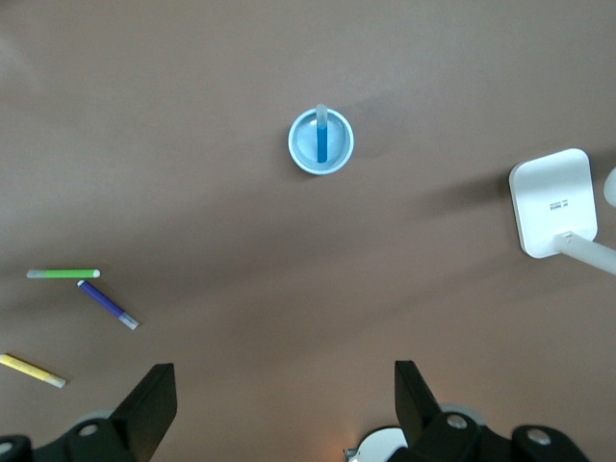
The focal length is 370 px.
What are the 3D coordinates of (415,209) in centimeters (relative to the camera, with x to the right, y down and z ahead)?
(17.7, -3.9, 62.9)

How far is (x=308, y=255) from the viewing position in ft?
2.165

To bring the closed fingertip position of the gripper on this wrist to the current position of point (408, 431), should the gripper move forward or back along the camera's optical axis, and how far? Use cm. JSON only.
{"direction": "back", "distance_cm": 3.6}

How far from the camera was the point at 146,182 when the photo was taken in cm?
63.7

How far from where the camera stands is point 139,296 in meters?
0.697

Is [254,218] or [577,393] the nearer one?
[254,218]

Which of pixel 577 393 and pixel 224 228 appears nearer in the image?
pixel 224 228

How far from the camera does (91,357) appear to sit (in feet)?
2.424

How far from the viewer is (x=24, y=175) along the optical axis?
0.644m

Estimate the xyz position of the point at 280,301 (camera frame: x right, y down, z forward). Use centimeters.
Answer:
(-5.5, 12.7, 68.7)

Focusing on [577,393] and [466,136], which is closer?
[466,136]

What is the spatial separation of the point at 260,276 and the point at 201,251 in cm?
11.4

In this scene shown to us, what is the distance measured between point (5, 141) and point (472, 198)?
2.614 ft

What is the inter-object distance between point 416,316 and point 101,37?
0.703 m

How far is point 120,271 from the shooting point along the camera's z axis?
68.5 centimetres

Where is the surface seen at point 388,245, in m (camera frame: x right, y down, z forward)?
(0.136, 0.023, 0.648)

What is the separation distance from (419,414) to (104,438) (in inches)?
3.55

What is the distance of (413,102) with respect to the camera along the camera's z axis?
58.4cm

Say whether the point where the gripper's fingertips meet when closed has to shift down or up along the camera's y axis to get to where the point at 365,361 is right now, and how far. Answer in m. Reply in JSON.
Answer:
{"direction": "down", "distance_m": 0.188}

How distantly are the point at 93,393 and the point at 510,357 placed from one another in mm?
834

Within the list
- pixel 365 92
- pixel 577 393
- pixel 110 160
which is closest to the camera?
pixel 365 92

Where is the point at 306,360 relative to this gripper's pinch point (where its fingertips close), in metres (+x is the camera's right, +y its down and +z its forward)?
(0.004, 0.187, 0.554)

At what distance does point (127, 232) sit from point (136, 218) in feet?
0.109

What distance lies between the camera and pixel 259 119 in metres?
0.602

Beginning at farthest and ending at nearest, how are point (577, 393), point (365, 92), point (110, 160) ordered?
point (577, 393) → point (110, 160) → point (365, 92)

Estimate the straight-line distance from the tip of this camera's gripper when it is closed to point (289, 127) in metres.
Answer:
0.497

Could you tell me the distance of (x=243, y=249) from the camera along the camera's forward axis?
0.663 meters
